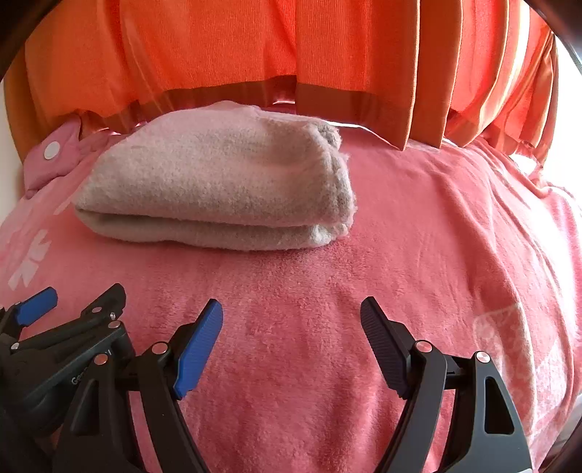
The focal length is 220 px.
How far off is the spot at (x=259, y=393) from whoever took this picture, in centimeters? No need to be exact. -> 11 cm
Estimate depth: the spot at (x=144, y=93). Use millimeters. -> 287 mm
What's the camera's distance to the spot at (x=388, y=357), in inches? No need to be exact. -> 3 in
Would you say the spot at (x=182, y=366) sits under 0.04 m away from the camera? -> No
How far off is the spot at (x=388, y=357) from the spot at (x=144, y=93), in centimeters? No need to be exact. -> 51 cm
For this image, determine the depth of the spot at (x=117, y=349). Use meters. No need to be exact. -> 0.07 m
